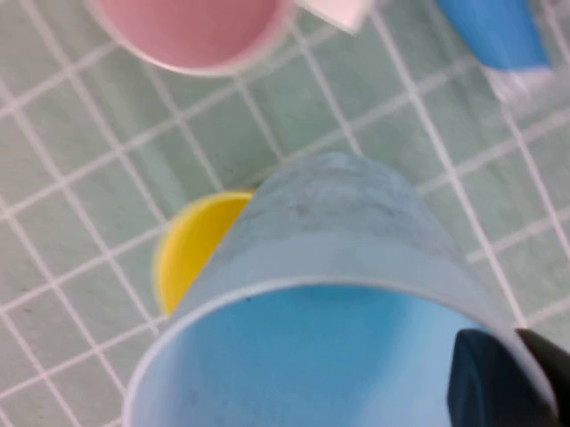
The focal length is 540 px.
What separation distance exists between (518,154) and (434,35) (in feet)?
0.280

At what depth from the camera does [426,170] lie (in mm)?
320

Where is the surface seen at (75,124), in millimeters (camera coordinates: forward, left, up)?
(319, 119, 57)

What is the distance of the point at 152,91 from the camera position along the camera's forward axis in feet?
1.030

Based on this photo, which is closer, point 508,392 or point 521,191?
point 508,392

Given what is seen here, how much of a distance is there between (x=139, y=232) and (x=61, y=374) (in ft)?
0.363

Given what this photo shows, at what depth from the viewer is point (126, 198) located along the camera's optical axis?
327 mm

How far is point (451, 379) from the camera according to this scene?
11.7 cm

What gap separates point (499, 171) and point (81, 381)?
29.3 cm

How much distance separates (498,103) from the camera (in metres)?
0.311

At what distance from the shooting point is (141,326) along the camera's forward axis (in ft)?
1.126

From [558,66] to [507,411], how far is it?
0.283m

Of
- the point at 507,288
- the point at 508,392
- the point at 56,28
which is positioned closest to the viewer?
the point at 508,392

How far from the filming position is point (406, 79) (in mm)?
309

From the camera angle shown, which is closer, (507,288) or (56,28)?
(56,28)

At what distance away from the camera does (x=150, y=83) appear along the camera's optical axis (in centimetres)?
31.3

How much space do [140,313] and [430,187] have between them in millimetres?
196

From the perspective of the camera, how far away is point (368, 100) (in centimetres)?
31.2

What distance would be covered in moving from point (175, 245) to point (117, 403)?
157 mm

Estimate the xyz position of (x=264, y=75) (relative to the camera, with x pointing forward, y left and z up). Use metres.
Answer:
(0.311, 0.008, 0.084)

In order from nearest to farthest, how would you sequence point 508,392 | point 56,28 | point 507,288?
point 508,392 → point 56,28 → point 507,288

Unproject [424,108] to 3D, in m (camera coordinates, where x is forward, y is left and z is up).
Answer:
(0.312, -0.084, 0.065)

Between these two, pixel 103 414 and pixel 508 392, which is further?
pixel 103 414
